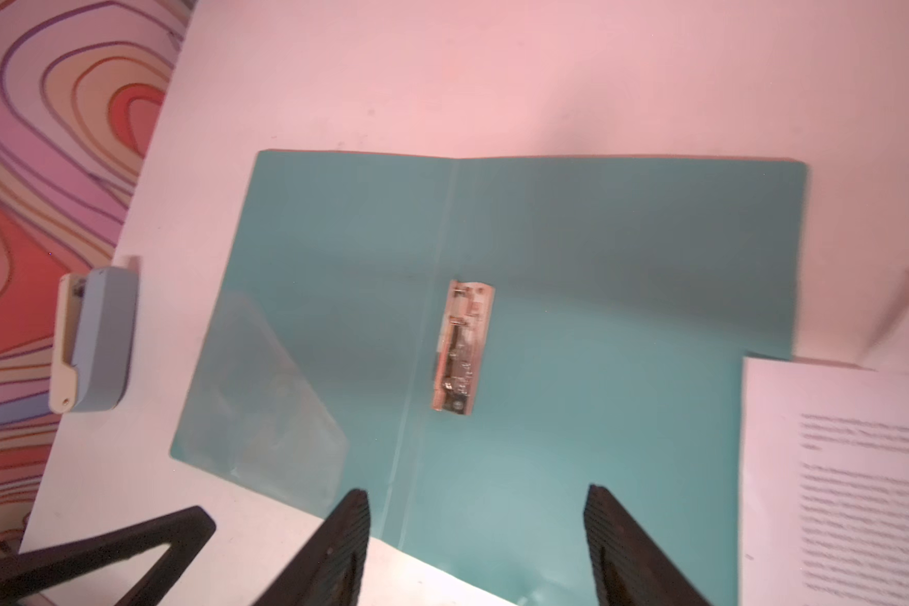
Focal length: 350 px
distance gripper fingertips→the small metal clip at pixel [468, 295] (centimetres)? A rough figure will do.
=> 20 cm
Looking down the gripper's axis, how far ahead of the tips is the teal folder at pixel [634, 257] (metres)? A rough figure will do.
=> 0.18 m
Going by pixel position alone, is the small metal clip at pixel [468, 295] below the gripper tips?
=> no
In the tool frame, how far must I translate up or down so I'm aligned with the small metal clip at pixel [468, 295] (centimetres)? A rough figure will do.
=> down 3 cm
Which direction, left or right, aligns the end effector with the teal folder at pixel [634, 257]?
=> right
